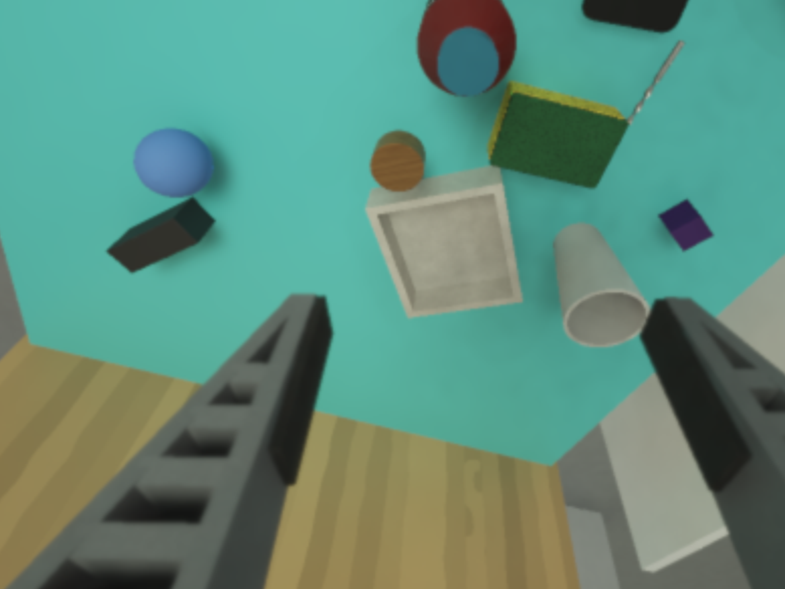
What's the spacing between the jaw tips and the bottle located at (469, 45) (inches)? Answer in a sentence.
That's about 6.3 inches.

How far forward, along the gripper's axis, is the tray located at (449, 243) from the tips of the jaws (inches)? Tell me briefly.
Something like 10.9 inches.

Is the cylinder located at (398, 162) rightward of where the gripper currently is?
no

Figure out whether the sponge located at (555, 136) lies left or right of the hand. Tell me briefly.
Right!

